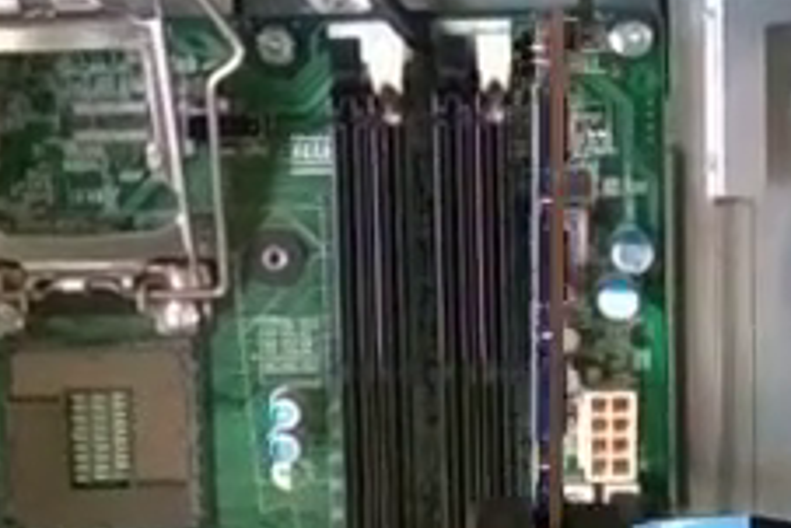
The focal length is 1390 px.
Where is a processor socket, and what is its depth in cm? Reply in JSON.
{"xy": [85, 442], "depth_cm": 28.6}
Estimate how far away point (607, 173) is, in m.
0.282
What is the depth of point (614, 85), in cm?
28.2
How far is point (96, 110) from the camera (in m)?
0.282
